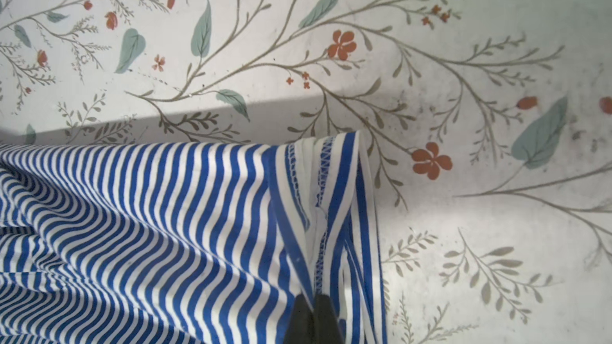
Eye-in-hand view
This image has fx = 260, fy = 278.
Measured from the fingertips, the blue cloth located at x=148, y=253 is 0.14 m away.
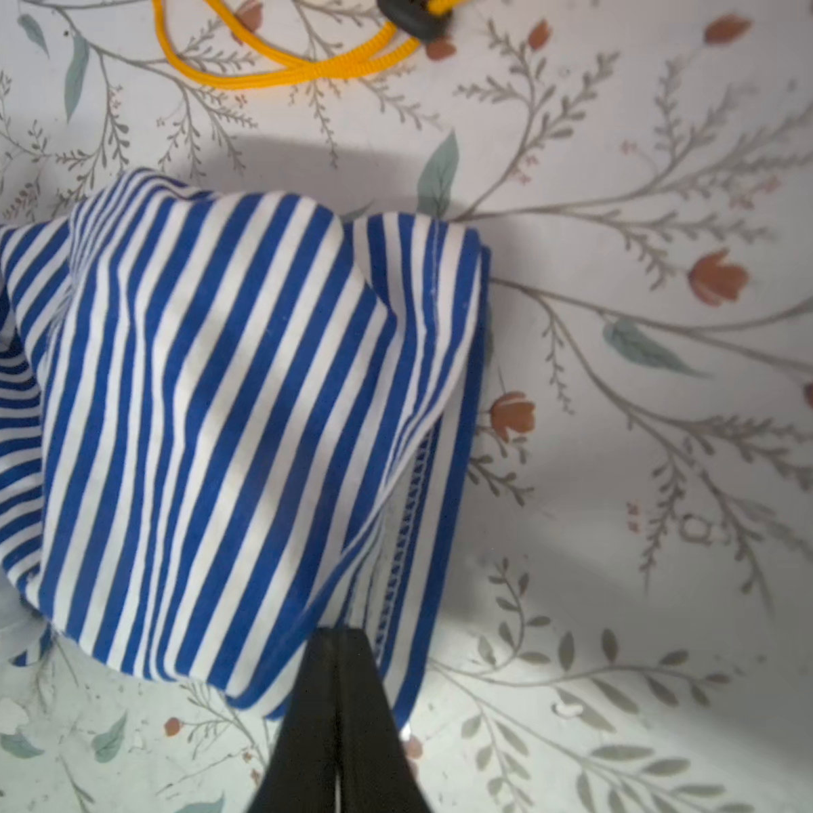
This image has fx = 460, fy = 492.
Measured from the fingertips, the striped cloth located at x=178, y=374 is 0.07 m away.
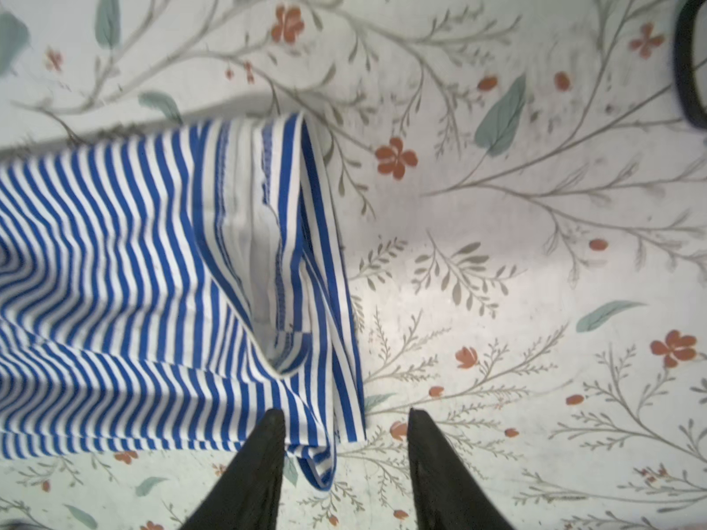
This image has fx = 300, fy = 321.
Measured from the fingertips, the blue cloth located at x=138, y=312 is 0.14 m away.
